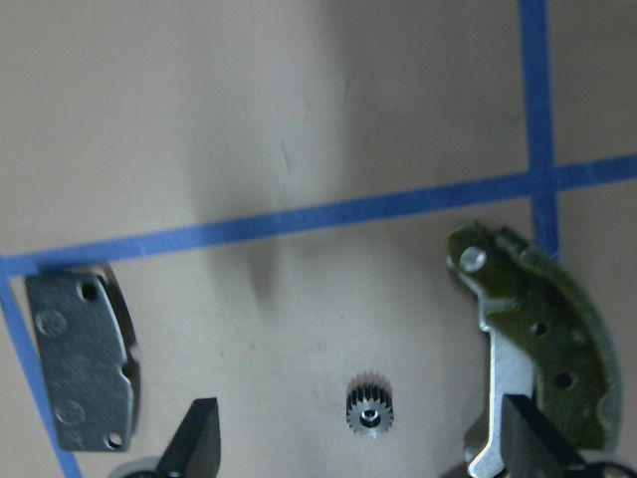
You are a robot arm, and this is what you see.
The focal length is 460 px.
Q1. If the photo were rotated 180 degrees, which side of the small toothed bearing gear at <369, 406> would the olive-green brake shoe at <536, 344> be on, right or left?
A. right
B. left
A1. B

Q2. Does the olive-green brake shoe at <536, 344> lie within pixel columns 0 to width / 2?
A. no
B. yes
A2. A

